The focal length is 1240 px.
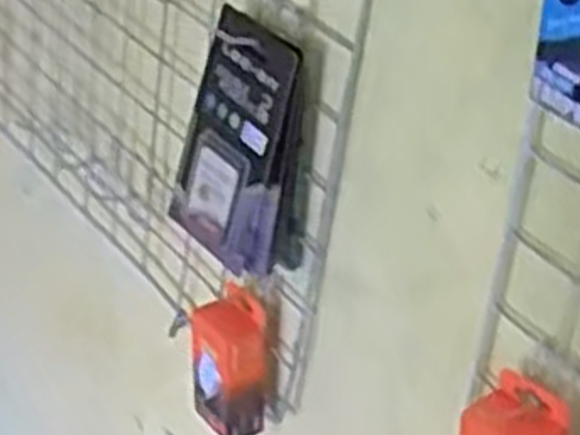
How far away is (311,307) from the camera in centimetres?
96.3

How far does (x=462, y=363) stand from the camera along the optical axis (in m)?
0.820

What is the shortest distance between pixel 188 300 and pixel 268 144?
251 millimetres

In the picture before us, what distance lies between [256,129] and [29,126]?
0.378m

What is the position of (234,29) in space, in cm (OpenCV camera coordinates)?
(-4.0, -13.5, 88.7)

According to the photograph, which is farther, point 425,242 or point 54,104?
point 54,104

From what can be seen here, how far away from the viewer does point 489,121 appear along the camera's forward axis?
29.30 inches

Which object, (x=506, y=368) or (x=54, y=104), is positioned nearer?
(x=506, y=368)

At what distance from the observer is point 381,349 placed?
90.3 cm

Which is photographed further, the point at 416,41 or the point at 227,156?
the point at 227,156

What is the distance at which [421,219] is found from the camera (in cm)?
82.0

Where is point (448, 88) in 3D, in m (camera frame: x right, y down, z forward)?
(0.097, -0.079, 0.757)

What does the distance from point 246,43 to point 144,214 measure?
0.930 ft

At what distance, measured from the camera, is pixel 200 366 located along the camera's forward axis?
1.025 metres

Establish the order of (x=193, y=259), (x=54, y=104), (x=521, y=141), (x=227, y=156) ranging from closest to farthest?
(x=521, y=141) → (x=227, y=156) → (x=193, y=259) → (x=54, y=104)

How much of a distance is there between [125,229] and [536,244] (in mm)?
526

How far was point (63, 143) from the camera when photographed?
3.751 ft

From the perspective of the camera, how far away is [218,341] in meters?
1.003

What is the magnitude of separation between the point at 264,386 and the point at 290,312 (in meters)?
0.077

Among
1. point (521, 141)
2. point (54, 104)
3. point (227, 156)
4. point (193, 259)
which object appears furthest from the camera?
point (54, 104)

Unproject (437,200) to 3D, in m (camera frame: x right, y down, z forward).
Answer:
(0.095, -0.011, 0.802)

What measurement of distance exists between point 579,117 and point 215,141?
36.5 centimetres

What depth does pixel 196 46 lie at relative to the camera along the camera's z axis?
1.018 metres
